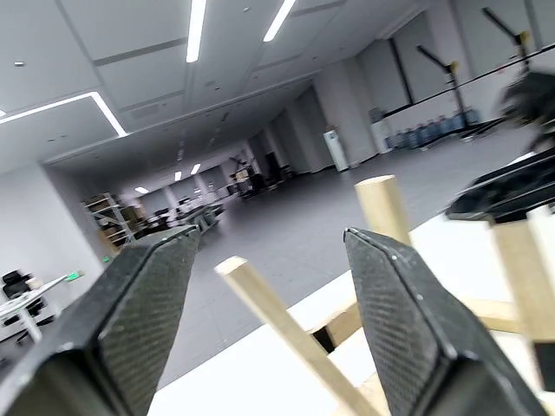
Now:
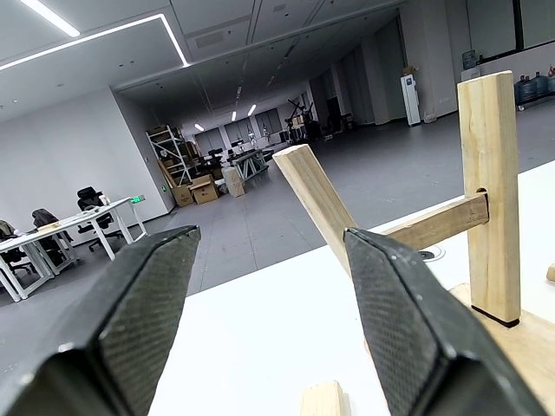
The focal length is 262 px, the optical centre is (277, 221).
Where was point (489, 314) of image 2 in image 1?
hidden
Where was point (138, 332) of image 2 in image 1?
on the gripper
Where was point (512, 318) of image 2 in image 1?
hidden
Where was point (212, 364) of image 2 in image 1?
out of view
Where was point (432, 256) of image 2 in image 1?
hidden
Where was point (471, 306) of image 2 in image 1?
hidden
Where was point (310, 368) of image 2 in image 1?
out of view
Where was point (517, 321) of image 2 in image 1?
hidden
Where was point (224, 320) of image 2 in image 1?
out of view
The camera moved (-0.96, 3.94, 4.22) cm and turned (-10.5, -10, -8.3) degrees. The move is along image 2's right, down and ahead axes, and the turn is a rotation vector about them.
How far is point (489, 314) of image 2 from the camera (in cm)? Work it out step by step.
In image 1: hidden, so can't triangulate
Depth by eye ≈ 26.5 cm
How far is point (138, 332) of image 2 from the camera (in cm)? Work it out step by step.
In image 1: it moves with the camera, so can't triangulate
Depth by eye ≈ 6.2 cm
